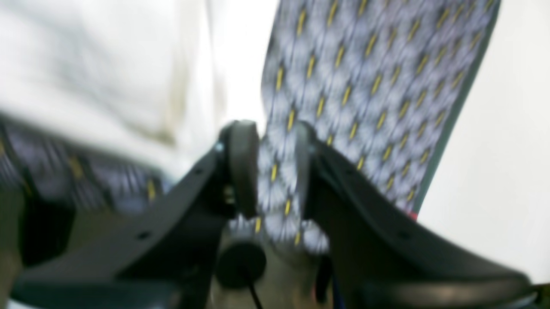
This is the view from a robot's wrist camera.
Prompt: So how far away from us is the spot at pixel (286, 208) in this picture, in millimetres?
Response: Approximately 188 mm.

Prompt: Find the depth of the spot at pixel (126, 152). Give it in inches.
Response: Maybe 5.3 in.

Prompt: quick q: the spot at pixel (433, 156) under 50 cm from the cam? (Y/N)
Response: Y

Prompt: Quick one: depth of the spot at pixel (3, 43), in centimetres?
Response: 10.5 cm from the camera.

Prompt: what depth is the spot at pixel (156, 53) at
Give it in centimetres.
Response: Looks like 13.1 cm.

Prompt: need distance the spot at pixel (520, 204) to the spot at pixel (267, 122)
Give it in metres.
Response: Looks like 0.410 m.

